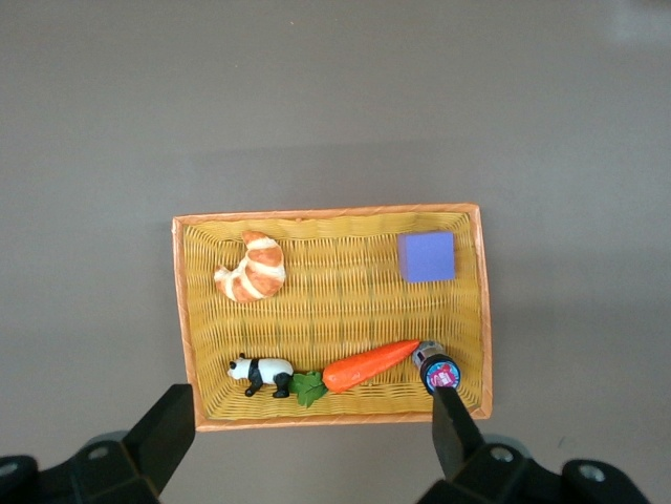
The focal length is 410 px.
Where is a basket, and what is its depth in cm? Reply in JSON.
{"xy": [346, 303], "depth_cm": 58.1}
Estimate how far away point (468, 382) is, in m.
0.549
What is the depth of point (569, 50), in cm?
56.8
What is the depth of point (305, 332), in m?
0.583
